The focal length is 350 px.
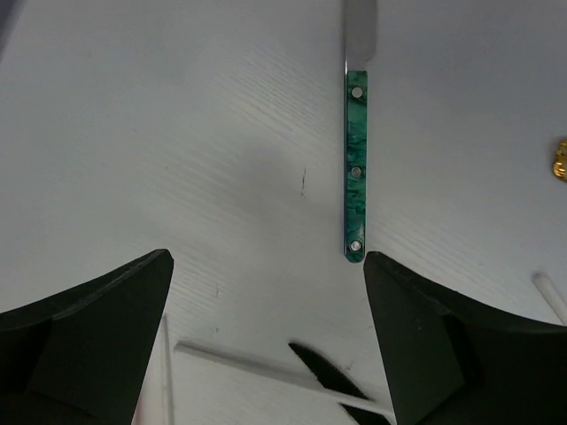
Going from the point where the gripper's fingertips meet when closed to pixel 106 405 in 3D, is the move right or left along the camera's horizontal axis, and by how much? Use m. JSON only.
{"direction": "left", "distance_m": 0.043}

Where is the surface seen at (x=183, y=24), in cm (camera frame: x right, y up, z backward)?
(-5.6, 11.3, -20.1)

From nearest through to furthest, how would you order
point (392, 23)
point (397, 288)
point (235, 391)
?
1. point (397, 288)
2. point (392, 23)
3. point (235, 391)

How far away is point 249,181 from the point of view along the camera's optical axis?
21.8 cm

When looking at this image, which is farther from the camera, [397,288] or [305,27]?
[305,27]

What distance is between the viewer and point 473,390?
0.07 m

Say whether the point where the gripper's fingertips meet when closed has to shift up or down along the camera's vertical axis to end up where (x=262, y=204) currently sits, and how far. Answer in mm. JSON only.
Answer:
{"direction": "up", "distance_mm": 25}

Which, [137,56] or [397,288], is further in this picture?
[137,56]

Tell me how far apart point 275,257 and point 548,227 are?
18.0 centimetres

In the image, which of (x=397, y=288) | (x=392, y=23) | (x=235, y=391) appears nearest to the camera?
(x=397, y=288)

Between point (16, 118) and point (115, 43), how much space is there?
7.7cm

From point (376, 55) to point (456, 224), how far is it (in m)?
0.12

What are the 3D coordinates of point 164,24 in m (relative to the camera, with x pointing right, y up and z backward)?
(-0.068, 0.113, -0.200)

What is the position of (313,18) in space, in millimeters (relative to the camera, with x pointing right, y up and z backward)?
(19, 117, -200)

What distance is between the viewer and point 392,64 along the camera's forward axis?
20.5 centimetres

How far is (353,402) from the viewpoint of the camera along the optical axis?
248mm

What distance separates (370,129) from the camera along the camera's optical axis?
213 millimetres

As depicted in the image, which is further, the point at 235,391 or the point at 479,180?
the point at 235,391

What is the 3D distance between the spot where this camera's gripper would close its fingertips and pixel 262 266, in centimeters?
8.1

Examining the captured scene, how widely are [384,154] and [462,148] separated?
0.05 meters

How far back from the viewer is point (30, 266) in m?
0.23

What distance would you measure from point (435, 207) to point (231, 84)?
14.9 centimetres

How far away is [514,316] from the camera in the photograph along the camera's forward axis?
0.08 metres

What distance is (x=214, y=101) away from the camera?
0.685 ft

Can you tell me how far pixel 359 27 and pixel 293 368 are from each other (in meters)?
0.23

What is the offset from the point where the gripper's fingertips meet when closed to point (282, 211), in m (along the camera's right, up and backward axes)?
(0.007, 0.021, -0.072)

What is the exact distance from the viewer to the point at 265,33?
20.2 cm
